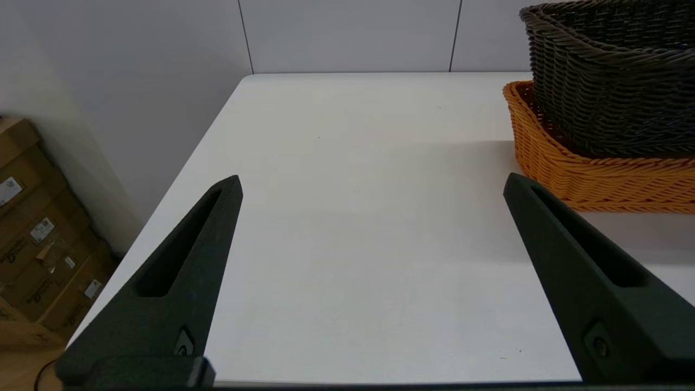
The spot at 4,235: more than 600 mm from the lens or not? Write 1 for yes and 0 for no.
1

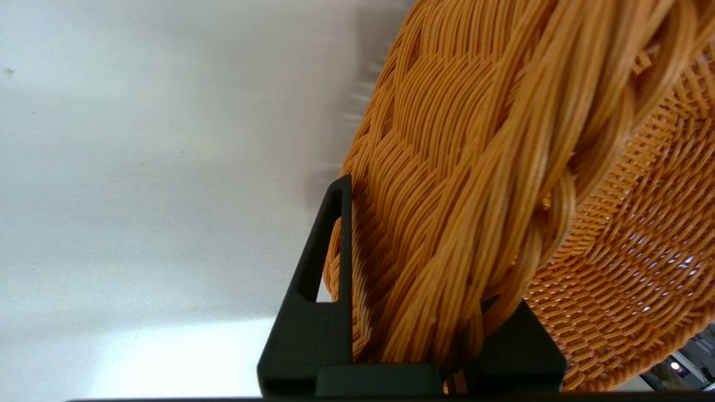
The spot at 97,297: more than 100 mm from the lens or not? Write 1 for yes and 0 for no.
1

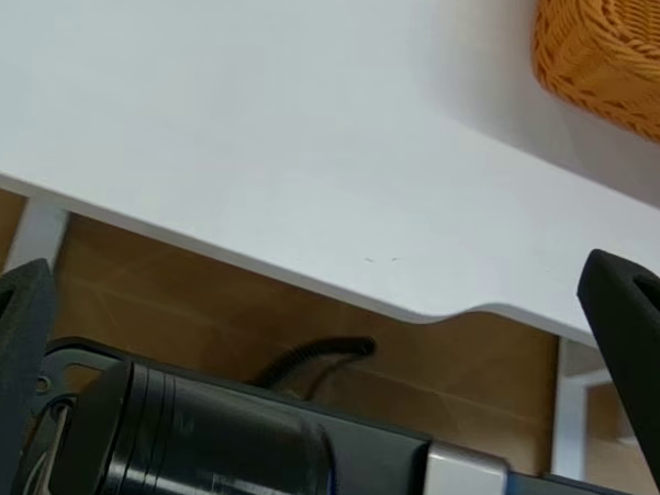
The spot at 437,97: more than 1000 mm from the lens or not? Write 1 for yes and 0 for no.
0

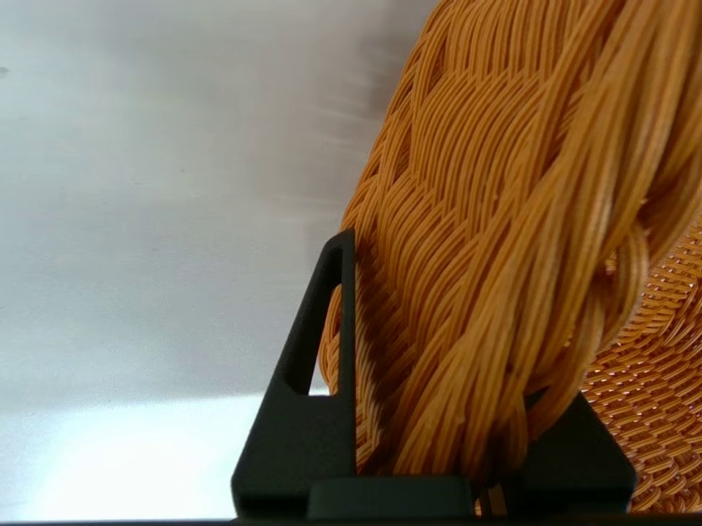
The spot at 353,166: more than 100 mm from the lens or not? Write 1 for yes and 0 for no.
1

